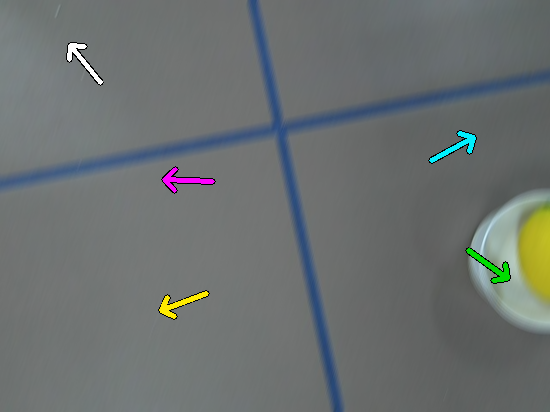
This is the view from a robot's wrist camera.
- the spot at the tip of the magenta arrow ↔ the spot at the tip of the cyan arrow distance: 314 millimeters
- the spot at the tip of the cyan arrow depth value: 404 millimeters
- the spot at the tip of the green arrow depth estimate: 390 millimeters
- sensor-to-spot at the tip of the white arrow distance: 408 millimeters
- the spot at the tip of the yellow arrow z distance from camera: 389 millimeters
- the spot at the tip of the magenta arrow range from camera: 398 millimeters
